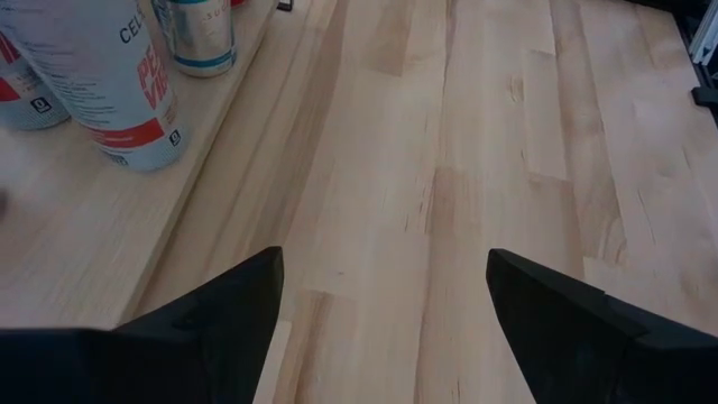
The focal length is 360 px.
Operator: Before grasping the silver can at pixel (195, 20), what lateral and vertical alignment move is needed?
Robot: It needs 4.9 inches to the left and 3.6 inches up.
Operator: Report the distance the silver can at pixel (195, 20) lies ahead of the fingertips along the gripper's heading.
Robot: That'd be 7.0 inches.
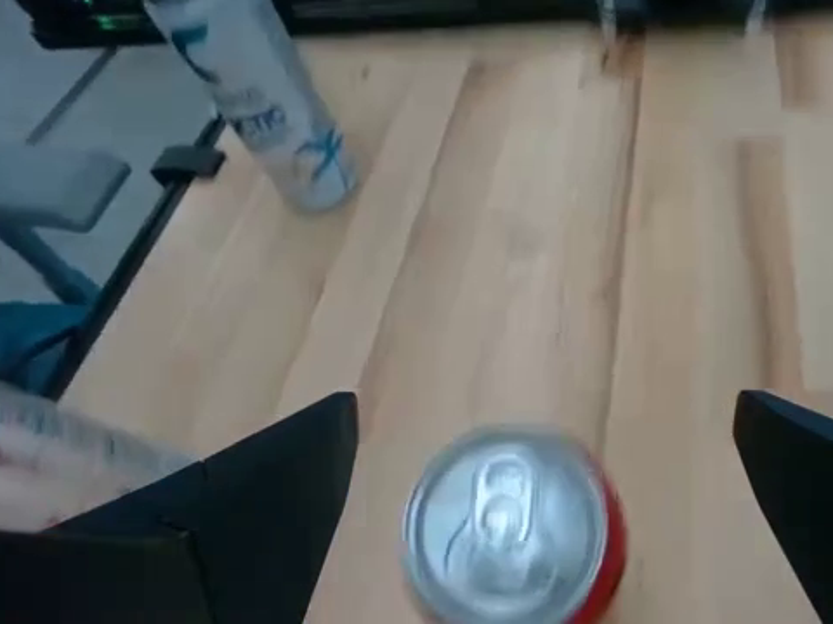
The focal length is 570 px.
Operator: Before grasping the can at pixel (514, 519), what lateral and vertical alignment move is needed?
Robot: It needs 0.3 inches to the left and 1.8 inches down.
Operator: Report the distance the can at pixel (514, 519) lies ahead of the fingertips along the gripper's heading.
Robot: That'd be 1.0 inches.
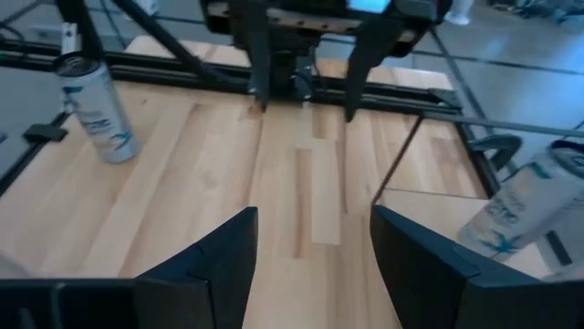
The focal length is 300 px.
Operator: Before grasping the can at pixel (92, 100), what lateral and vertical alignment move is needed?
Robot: It needs 10.1 inches to the left and 0.1 inches up.
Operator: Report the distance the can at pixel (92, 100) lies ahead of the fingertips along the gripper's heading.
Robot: That'd be 10.9 inches.
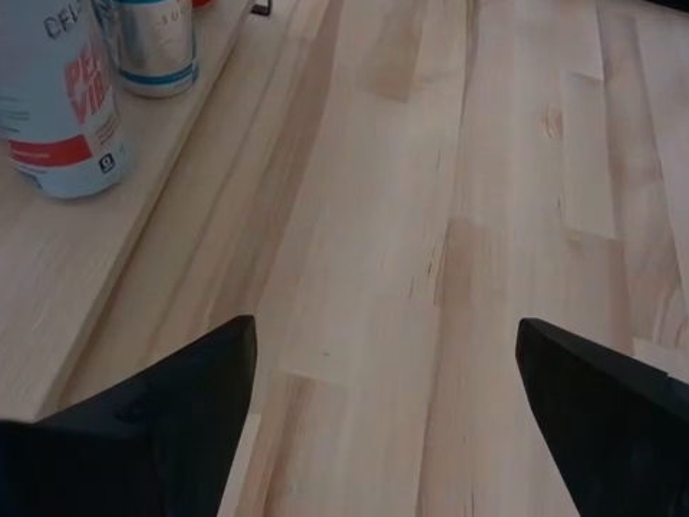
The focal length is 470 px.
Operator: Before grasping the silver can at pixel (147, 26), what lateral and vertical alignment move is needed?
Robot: It needs 4.8 inches to the left and 3.6 inches up.
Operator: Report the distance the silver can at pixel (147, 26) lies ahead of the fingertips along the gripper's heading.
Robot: That'd be 7.0 inches.
